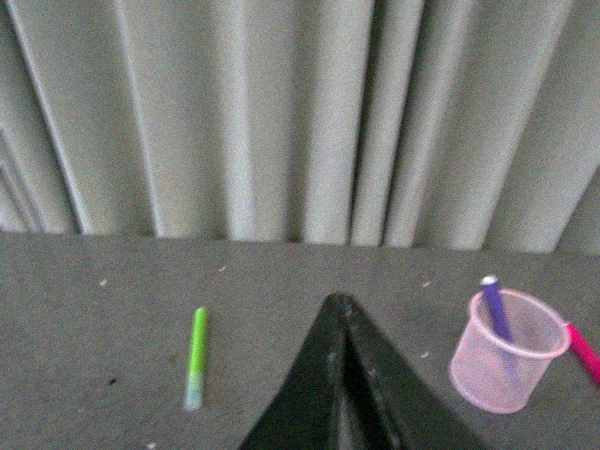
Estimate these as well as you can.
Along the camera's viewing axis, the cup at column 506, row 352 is 0.341 m out.
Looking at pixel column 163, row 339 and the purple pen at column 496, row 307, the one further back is pixel column 163, row 339.
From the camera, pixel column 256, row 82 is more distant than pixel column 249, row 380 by 0.092 m.
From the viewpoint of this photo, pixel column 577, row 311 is 0.530 m away.
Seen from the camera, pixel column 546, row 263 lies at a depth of 0.633 m.
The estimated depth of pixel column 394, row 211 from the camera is 0.626 m.
